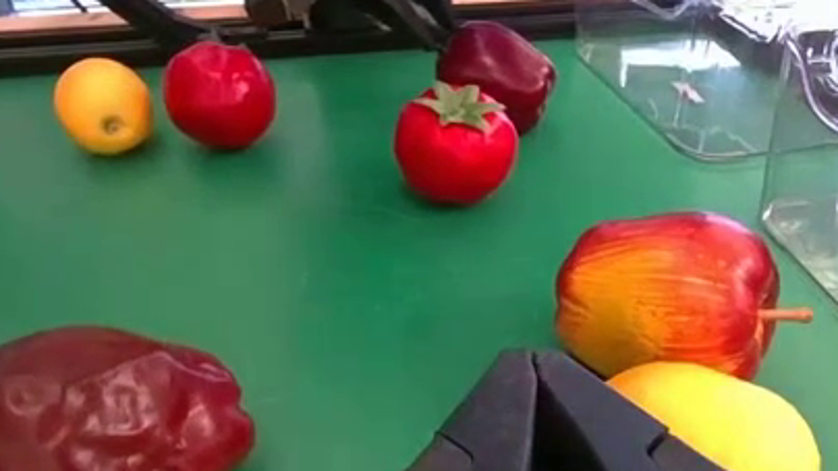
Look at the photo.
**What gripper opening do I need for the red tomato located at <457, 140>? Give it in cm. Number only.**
6.7

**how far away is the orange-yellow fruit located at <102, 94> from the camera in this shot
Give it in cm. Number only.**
41.9

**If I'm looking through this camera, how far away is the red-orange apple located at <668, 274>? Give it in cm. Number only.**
24.7

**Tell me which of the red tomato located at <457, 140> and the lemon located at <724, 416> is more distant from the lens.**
red tomato

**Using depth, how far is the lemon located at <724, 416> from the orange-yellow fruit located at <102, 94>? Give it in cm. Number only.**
40.5

